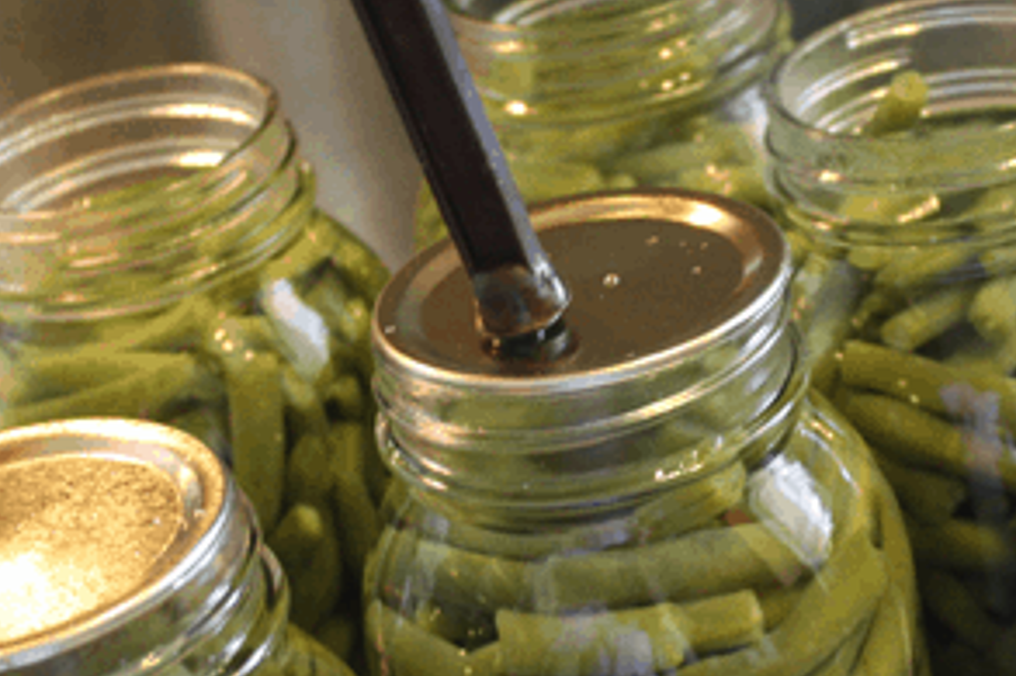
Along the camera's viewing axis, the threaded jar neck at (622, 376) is 17.6in out.
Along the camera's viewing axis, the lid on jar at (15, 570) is 17.7in out.
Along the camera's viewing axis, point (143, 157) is 23.7in out.
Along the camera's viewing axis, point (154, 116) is 23.7in out.
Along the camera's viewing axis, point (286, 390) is 21.3in out.
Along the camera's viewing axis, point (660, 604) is 18.1in out.
